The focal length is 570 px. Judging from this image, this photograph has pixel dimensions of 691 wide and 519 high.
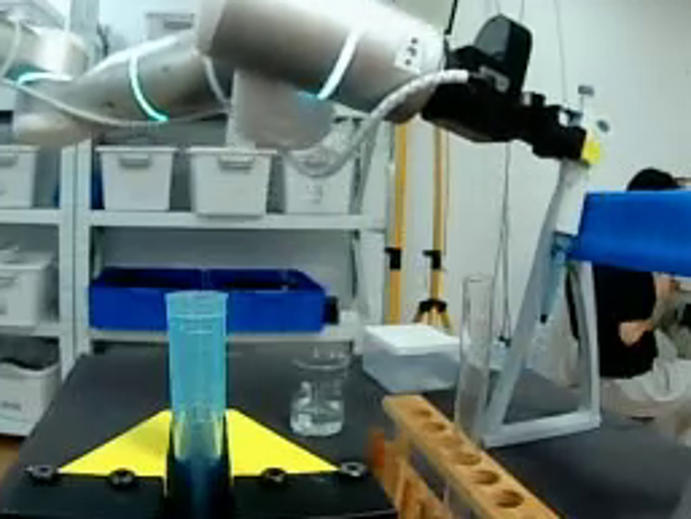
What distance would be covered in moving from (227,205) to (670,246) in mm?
1681

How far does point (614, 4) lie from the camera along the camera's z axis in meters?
3.033

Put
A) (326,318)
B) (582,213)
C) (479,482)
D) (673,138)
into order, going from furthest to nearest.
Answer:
(673,138) > (326,318) > (582,213) > (479,482)

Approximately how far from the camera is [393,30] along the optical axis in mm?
409

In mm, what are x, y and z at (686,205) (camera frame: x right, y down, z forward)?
(281, -35, 399)

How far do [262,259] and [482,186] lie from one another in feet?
3.804

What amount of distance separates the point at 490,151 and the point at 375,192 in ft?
2.749

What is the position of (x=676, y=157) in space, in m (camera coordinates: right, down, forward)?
(2.224, -0.587, 3.240)

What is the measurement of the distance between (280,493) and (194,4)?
2.684 meters

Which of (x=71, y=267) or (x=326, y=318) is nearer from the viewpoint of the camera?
(x=71, y=267)

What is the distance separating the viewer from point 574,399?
2.351 ft

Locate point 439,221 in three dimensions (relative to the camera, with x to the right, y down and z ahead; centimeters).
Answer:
(40.1, -15.2, 238.2)

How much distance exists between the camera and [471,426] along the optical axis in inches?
14.15

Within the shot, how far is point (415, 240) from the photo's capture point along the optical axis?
2668 mm

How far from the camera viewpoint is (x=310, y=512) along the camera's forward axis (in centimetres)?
8.1

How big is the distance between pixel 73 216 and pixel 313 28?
5.622ft

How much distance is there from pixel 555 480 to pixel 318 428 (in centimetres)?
26.1

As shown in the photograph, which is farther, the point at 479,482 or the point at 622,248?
the point at 622,248

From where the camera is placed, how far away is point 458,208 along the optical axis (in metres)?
2.774

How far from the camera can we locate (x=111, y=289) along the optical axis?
1.850m

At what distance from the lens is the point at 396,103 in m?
0.430

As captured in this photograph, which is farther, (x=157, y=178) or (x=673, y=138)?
(x=673, y=138)

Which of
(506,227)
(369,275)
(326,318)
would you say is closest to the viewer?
(326,318)
